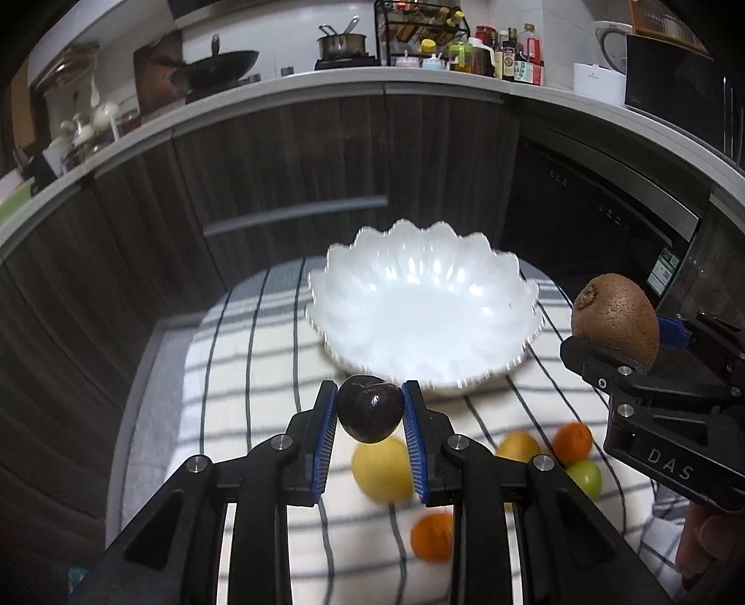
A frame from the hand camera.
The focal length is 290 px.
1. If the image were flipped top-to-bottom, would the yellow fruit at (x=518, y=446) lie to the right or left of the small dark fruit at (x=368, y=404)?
right
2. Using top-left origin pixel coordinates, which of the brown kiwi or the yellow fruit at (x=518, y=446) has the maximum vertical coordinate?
the yellow fruit
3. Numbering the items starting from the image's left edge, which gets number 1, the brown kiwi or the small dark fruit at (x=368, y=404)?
the small dark fruit
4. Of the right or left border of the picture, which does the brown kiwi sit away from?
left
